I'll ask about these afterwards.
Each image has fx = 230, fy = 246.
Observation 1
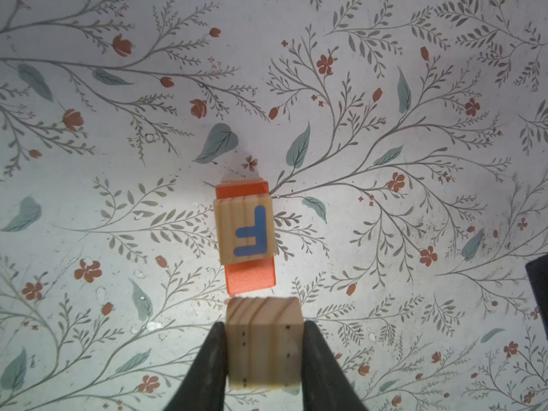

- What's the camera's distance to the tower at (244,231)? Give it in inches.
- 4.6 inches
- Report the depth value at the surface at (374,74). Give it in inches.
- 7.1 inches
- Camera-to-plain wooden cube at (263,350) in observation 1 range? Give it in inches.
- 3.3 inches
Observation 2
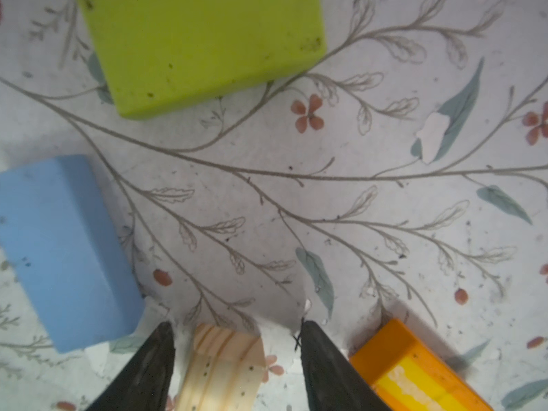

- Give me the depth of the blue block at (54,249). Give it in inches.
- 2.5 inches
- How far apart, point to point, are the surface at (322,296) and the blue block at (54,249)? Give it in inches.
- 3.9 inches
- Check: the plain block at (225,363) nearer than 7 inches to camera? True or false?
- true
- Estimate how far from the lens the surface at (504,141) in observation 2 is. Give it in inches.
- 3.9 inches
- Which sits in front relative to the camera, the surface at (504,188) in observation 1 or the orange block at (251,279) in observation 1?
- the orange block at (251,279) in observation 1
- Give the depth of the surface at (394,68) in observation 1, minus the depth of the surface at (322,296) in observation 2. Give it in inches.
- 3.2 inches
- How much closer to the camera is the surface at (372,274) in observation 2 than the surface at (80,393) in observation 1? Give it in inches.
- 2.5 inches
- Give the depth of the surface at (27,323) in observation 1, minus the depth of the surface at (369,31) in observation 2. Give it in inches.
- 2.9 inches
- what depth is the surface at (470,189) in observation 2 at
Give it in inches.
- 4.0 inches
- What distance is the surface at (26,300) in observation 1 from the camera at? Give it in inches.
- 6.0 inches
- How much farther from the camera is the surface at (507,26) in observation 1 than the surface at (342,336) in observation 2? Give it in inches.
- 3.5 inches
